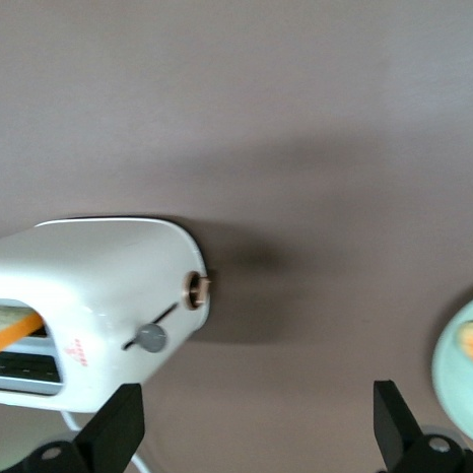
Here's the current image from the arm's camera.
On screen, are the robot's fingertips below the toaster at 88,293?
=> yes
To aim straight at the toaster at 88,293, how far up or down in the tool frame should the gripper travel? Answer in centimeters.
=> up 0.2 cm
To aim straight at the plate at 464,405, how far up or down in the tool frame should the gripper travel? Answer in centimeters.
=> down 13.7 cm
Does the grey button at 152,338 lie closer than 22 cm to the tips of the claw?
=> yes
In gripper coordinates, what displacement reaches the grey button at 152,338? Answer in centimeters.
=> left 9.3 cm, then down 3.7 cm, then forward 13.9 cm
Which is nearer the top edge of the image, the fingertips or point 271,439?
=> the fingertips
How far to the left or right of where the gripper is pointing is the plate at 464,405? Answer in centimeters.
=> right 18.6 cm
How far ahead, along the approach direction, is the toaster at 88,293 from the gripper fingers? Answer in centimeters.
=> 12.4 cm
